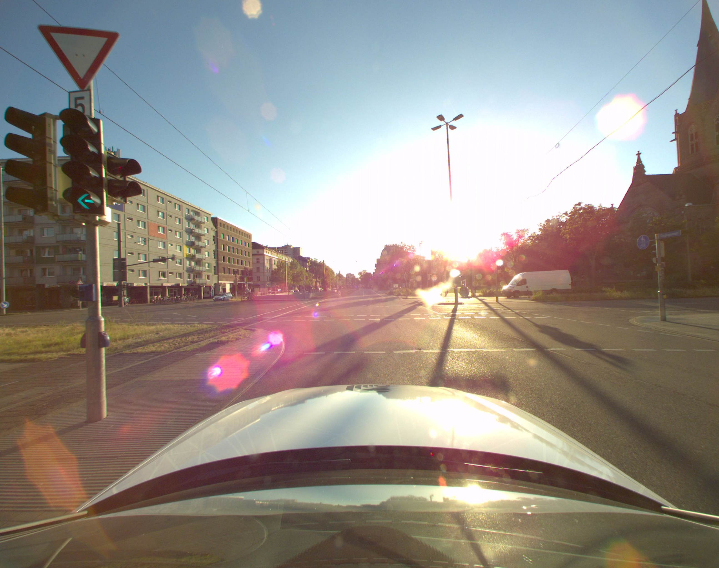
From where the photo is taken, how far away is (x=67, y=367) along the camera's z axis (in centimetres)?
580

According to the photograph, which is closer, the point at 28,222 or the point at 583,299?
the point at 583,299

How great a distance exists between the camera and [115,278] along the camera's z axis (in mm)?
38128

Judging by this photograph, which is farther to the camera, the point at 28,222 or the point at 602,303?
the point at 28,222

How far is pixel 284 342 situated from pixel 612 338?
9.19 metres

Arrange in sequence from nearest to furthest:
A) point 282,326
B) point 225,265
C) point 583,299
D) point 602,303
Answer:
1. point 282,326
2. point 602,303
3. point 583,299
4. point 225,265

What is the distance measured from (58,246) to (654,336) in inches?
2340

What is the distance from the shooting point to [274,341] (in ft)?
24.8

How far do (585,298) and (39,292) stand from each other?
64868 millimetres

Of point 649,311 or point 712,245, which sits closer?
point 649,311

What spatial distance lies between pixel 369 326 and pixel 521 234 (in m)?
82.5

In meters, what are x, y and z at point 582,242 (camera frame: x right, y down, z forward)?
(31.05, -5.66, 38.36)

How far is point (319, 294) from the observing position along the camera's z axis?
42.4 m

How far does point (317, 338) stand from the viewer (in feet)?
26.5

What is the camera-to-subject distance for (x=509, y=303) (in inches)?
772

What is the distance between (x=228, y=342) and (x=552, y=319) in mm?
12431

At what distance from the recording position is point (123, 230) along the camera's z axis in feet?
140

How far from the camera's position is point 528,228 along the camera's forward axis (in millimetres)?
79822

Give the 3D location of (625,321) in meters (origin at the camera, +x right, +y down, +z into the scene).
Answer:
(10.61, 1.57, 10.96)

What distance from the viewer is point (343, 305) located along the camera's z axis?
859 inches

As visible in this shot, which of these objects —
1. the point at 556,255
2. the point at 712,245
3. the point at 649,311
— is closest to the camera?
the point at 649,311

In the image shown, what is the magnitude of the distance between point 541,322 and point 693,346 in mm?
4257

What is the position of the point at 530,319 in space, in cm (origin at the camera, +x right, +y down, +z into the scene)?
(702, 156, 1137)
